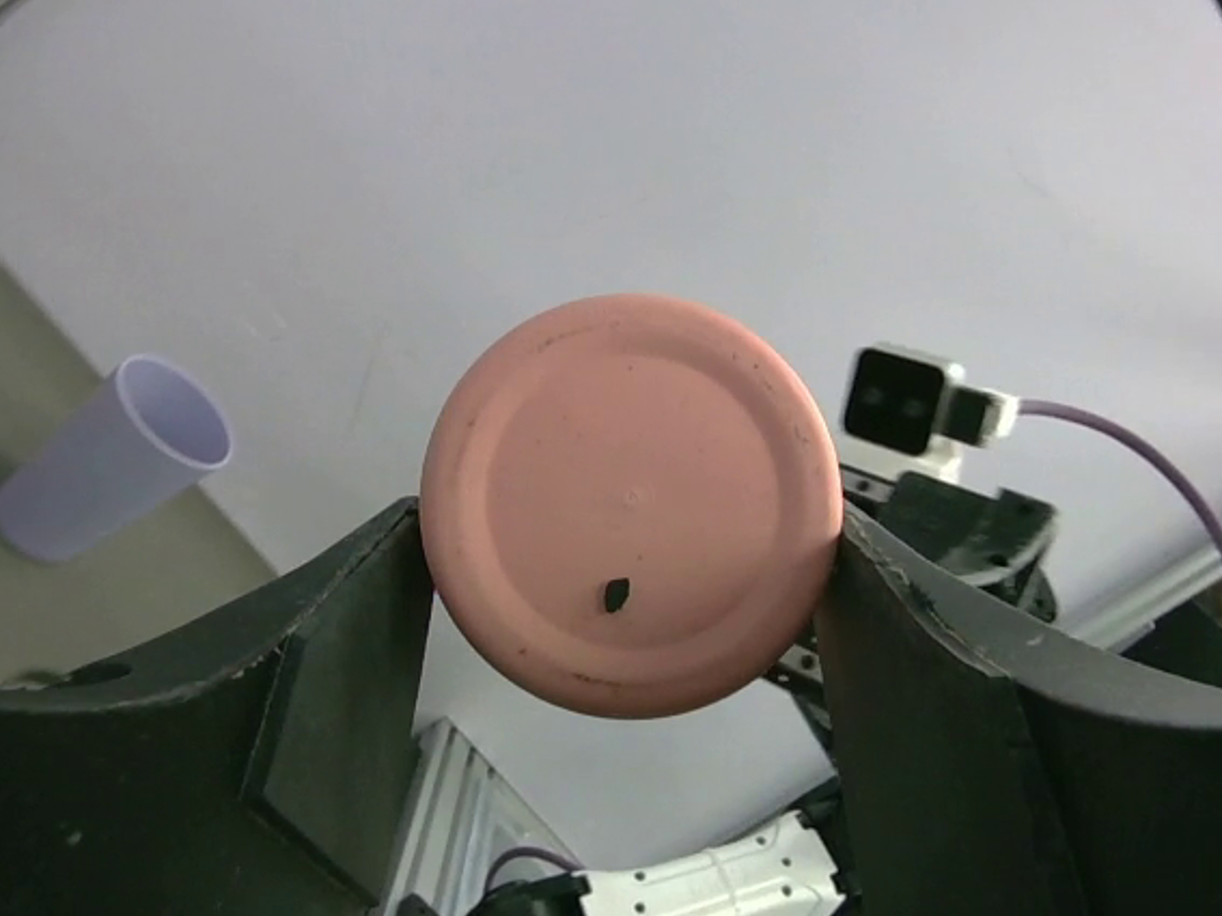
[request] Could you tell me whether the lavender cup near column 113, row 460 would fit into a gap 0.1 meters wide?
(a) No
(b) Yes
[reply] (b) Yes
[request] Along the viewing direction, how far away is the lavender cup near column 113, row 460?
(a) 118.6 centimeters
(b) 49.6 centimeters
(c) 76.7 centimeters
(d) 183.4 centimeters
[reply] (b) 49.6 centimeters
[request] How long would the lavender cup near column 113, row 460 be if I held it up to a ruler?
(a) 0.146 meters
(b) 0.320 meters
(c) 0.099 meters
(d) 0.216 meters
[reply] (a) 0.146 meters
